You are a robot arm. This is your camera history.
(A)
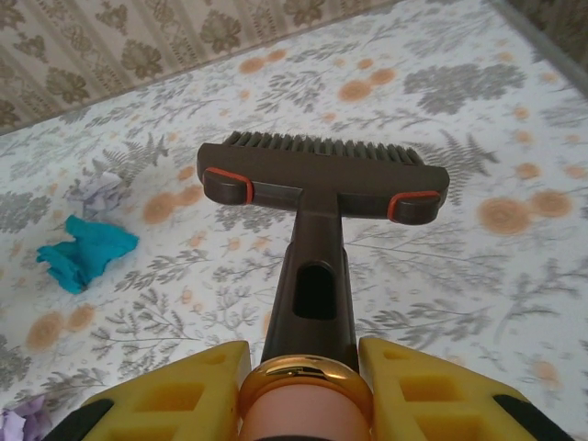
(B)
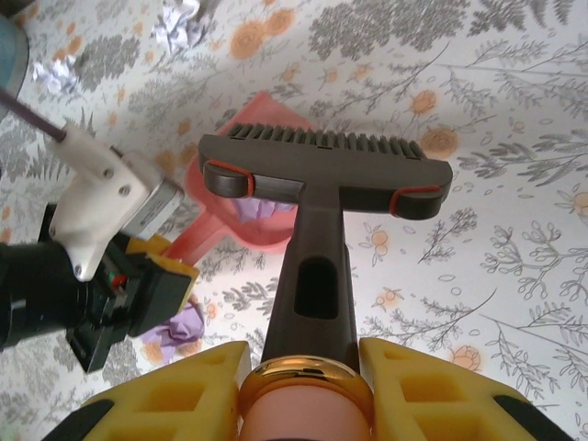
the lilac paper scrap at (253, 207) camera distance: 0.304 meters
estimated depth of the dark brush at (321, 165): 0.192 meters
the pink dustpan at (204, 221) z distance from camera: 0.299 meters
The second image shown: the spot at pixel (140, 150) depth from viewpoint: 0.438 meters
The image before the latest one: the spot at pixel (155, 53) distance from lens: 0.586 meters
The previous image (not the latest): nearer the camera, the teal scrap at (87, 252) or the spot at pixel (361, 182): The spot at pixel (361, 182)
